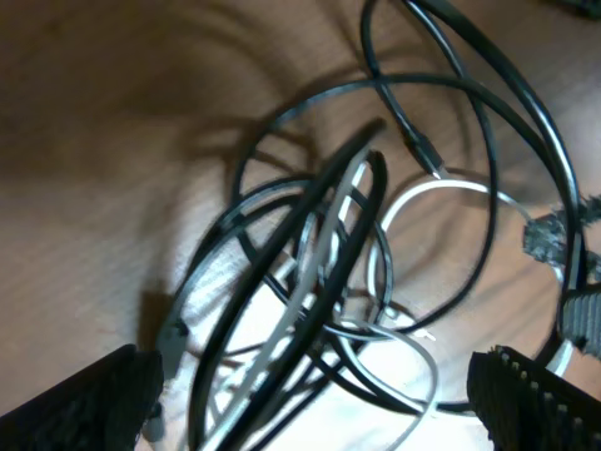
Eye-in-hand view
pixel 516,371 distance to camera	0.079 m
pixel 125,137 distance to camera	0.162 m
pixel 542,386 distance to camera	0.071 m
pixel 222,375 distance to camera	0.191 m
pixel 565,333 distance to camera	0.121 m
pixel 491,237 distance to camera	0.224 m
